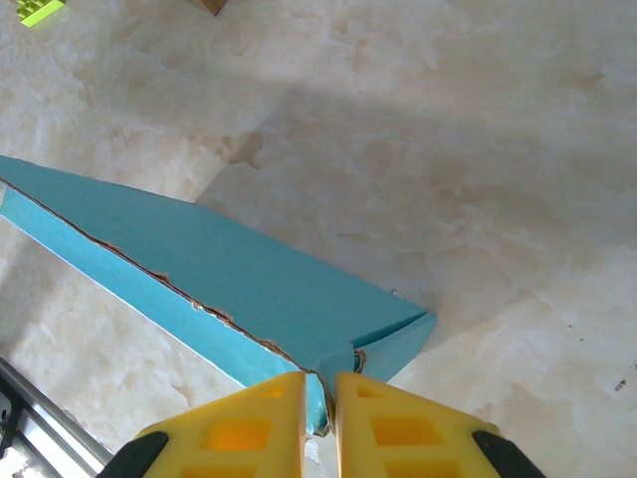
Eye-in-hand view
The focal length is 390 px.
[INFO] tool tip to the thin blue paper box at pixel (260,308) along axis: 0.04 meters.
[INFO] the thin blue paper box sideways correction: 0.02 meters to the left.
